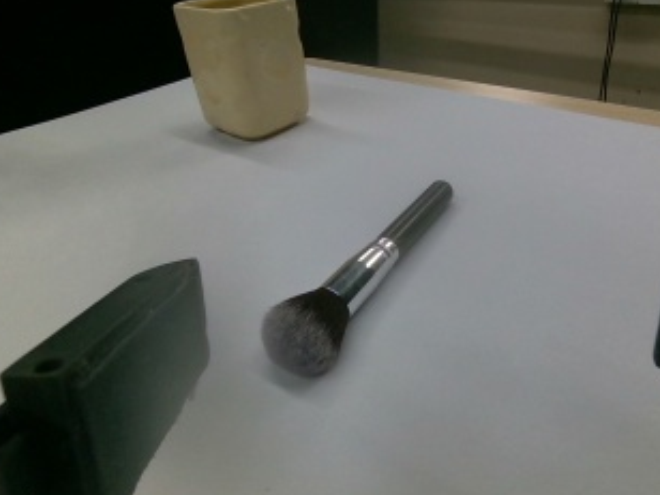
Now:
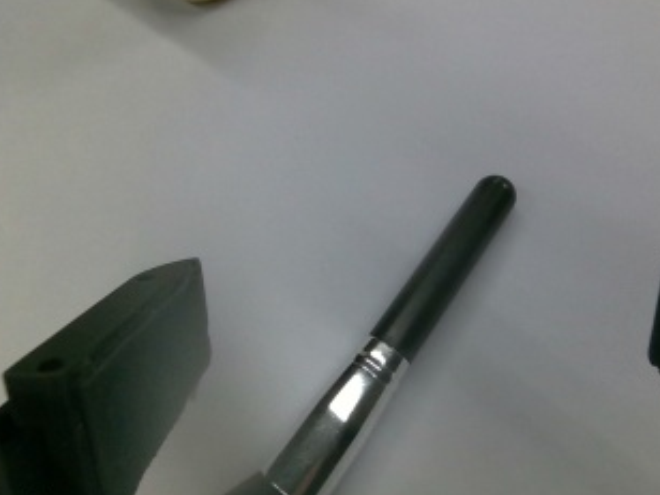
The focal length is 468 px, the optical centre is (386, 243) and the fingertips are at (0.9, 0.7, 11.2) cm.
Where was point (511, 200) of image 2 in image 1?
[450, 191]
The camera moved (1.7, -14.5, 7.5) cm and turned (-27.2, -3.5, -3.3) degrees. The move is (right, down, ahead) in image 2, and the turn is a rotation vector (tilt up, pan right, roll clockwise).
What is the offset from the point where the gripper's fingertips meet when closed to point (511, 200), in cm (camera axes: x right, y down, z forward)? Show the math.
In image 1: (450, 191)
Lens distortion: small
Corrected for the turn = (450, 191) rotated by (27.2, 3.5, 3.3) degrees = (506, -64)
Shift in y = -64 - 200 = -264 px
Pixels from centre = -64 - 243 = -307 px
Depth = (focal length * move down - pixels from centre * move ahead) / shift = (468 * (-14.5) - (-307) * 7.5) / (-264) = (-6786 - (-2302.5)) / (-264) = -4483.5 / (-264) = 17.0 cm
Right of the camera = (x - centre x) * depth / focal length = (511 - 386) * 17.0 / 468 = 4.5 cm
Down from the camera = (y - centre y) * depth / focal length = (200 - 243) * 17.0 / 468 = -1.6 cm
From the fingertips = (right, down, depth) - fingertips = (4.5, -1.6, 17.0) - (0.9, 0.7, 11.2) = (3.6, -2.3, 5.8) cm
Between the fingers? no
